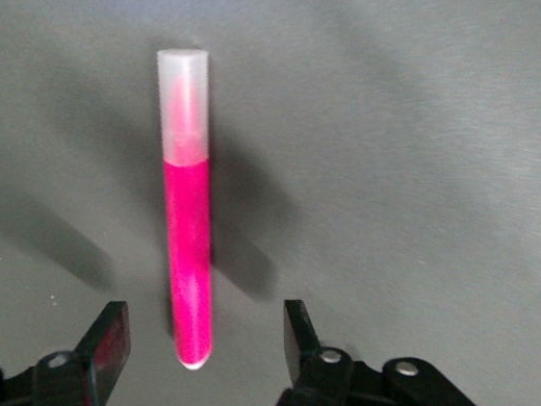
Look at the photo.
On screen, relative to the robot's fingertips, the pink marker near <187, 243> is higher.
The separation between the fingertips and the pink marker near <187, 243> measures 1.7 inches.
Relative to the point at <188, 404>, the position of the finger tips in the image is higher.
